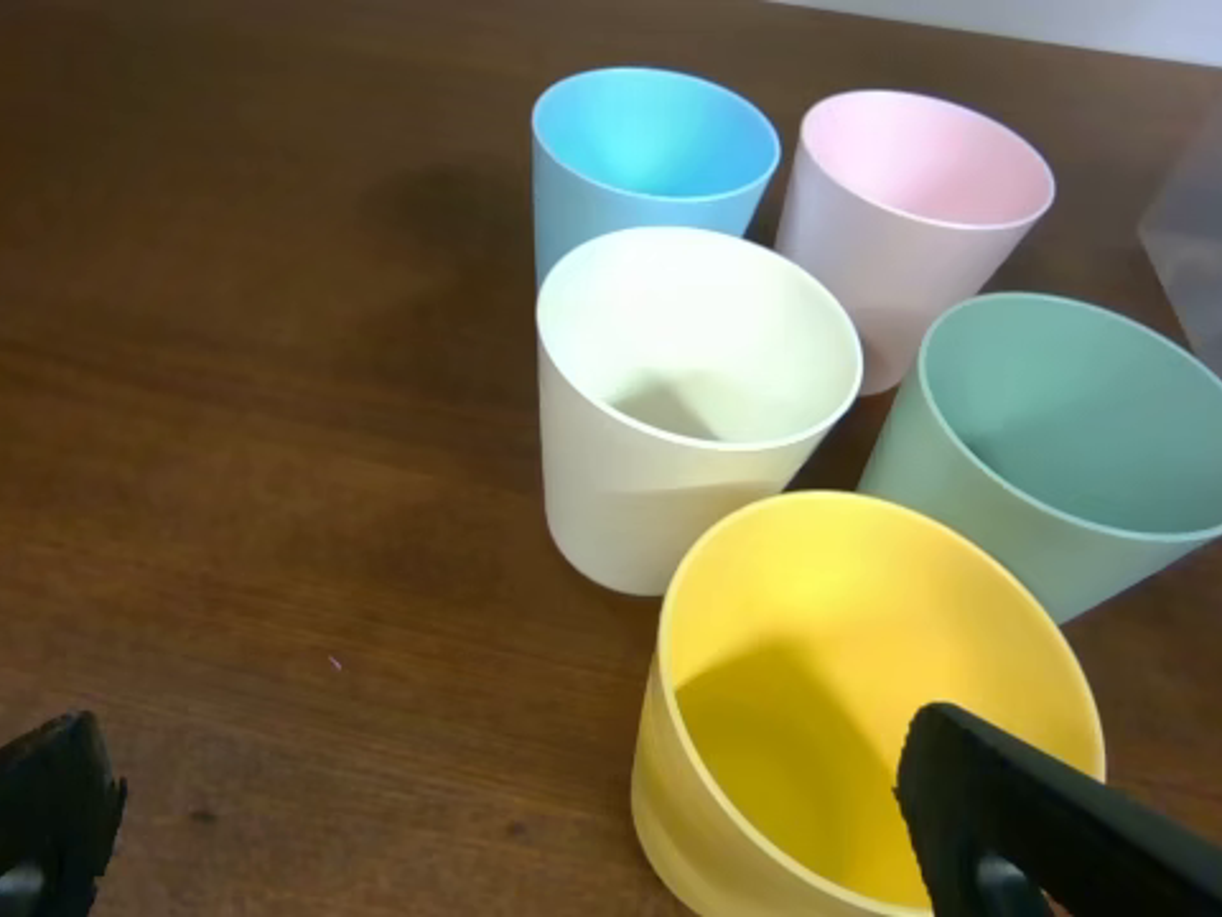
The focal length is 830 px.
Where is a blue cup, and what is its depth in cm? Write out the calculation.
Pixel: (653, 143)
Opposite edges: (533, 183), (771, 128)
Span in the image = sqrt((771 - 533)^2 + (183 - 128)^2) = 244 px
Real span: about 7.8 cm
Distance from the camera = focal length * real span / span in the image = 830 * 7.8 / 244 = 26.5 cm
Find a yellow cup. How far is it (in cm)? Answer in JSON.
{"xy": [846, 615], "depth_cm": 18.4}
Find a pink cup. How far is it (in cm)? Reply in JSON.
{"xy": [917, 192], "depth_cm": 28.8}
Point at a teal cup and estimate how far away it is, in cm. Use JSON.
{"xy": [1070, 444], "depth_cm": 23.0}
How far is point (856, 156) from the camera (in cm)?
28.3
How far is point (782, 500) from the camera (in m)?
0.160
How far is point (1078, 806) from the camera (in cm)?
6.8
